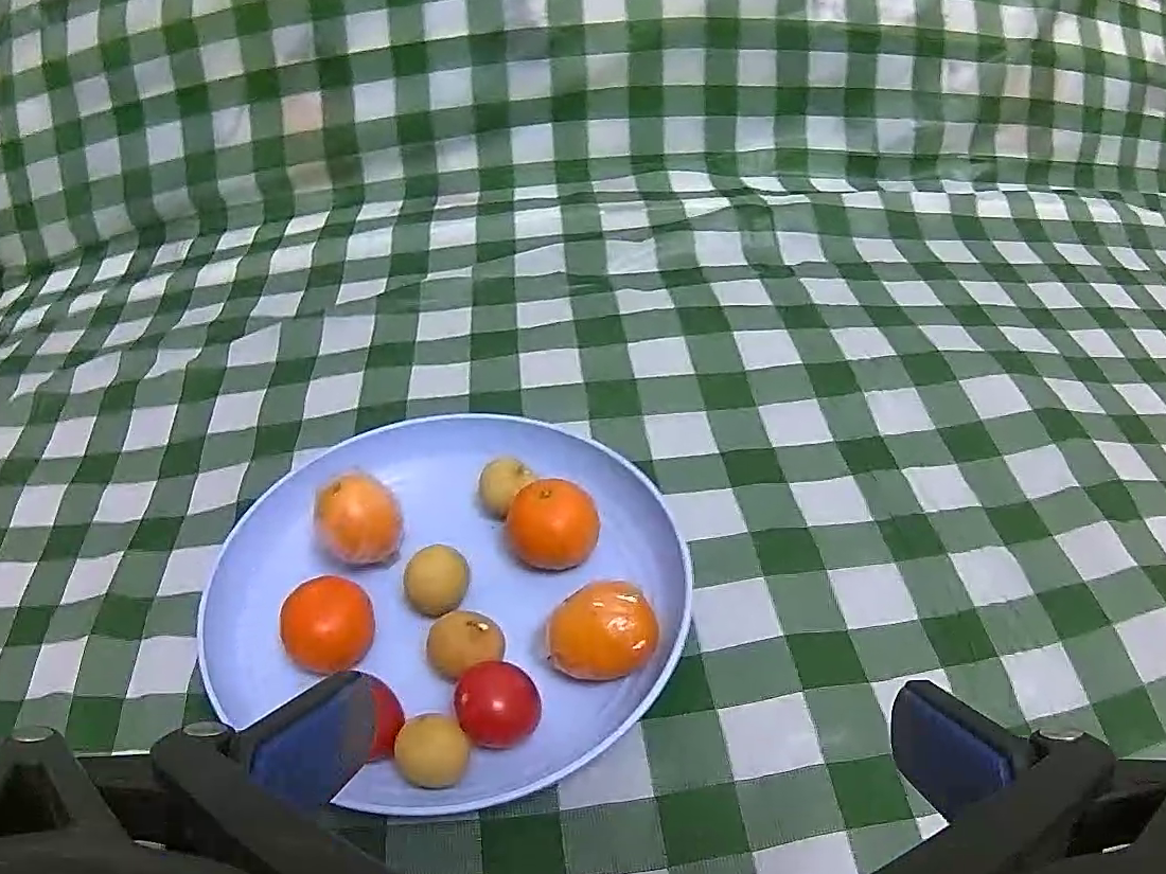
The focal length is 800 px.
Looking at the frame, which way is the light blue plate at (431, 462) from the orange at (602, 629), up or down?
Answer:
up
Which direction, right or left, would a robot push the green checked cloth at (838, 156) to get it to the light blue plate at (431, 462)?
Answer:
left
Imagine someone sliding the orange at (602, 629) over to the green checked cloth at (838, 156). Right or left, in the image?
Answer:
right
